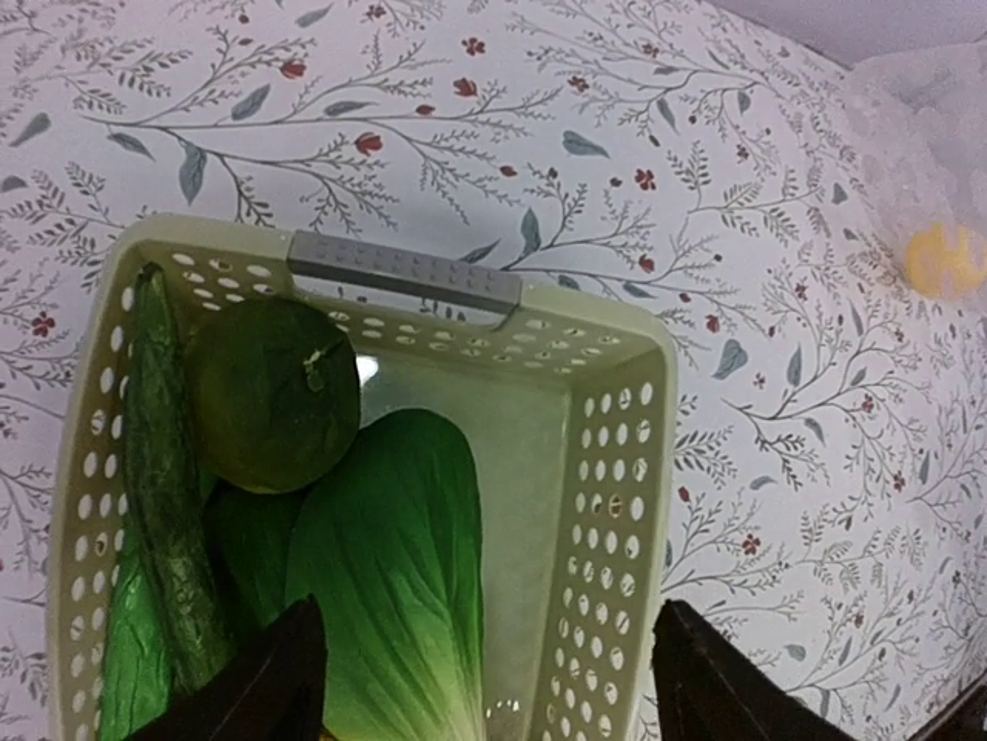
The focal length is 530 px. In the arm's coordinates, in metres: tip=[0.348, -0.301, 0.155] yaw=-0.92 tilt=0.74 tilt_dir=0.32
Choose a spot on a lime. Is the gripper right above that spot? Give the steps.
Lime: at (275, 395)
Where the gripper would land: (417, 564)
Error right in the image: about -0.053 m
Error up in the image: about 0.058 m
Image right, in the arm's axes = (cos(yaw), sin(yaw)) = (cos(-0.92), sin(-0.92)) = (0.606, -0.796)
Image up, in the arm's axes = (-sin(yaw), cos(yaw)) = (0.796, 0.606)
Move = error right * image right + error up * image up = -0.053 * (0.606, -0.796) + 0.058 * (0.796, 0.606) = (0.014, 0.077) m
New position = tip + move = (0.348, -0.301) + (0.014, 0.077) = (0.362, -0.224) m
Distance to move = sqrt(0.014^2 + 0.077^2) = 0.078 m
Lined up (within 0.02 m)? 0.078 >= 0.02, so no
